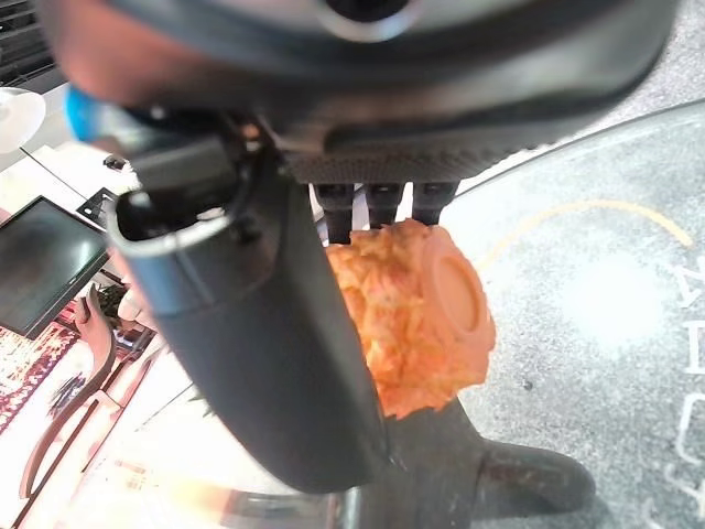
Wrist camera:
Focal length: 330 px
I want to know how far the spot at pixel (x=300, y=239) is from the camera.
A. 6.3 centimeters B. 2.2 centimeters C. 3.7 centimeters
A
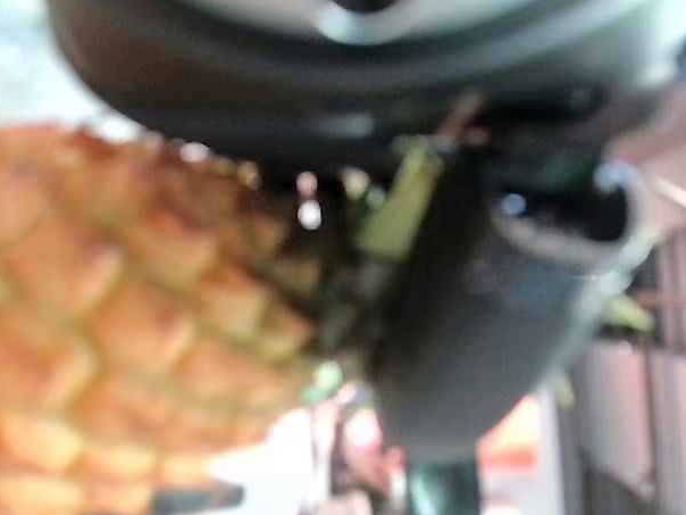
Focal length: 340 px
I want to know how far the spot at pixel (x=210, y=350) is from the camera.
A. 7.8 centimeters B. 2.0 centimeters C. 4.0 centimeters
A
